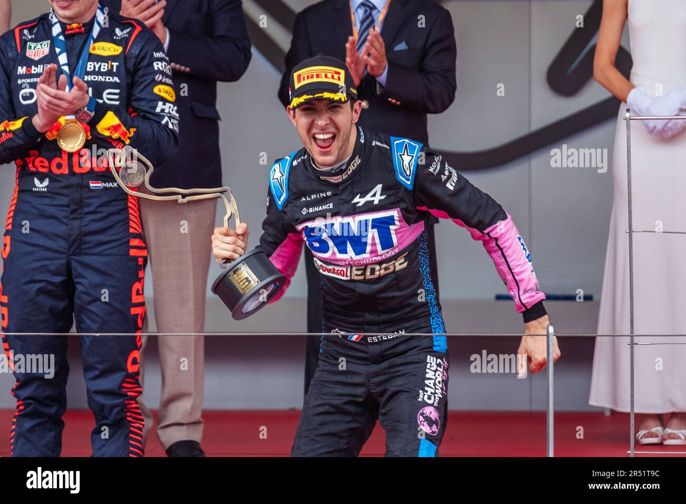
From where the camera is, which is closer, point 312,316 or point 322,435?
point 322,435

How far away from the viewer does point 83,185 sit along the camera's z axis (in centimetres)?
575

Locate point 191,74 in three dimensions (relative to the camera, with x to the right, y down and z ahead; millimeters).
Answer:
(-530, -621, 7031)

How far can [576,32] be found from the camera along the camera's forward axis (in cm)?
927

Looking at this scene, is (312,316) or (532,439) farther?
(312,316)

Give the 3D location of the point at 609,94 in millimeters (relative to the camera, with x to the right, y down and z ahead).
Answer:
(1240, -732, 9352)

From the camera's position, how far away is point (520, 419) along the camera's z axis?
552 centimetres

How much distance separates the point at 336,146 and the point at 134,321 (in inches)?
34.0

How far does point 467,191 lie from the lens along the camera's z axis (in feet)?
17.5

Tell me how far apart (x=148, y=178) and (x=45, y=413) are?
716mm

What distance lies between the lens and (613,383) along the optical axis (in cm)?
682

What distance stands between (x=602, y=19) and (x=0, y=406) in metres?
2.91

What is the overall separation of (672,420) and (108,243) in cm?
194

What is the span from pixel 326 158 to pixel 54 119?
2.72 ft

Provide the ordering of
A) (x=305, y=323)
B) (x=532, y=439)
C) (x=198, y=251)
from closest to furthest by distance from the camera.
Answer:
(x=532, y=439) → (x=198, y=251) → (x=305, y=323)

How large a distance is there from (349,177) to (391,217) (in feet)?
0.51

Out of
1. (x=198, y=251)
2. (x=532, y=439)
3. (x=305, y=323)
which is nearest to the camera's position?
(x=532, y=439)

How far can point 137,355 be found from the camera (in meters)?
5.58

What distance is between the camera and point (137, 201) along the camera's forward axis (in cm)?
614

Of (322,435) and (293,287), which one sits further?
(293,287)

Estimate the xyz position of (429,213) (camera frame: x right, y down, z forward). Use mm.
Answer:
(246, -111, 5734)

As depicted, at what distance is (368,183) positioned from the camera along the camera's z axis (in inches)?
212

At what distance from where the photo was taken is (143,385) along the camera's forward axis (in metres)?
6.69
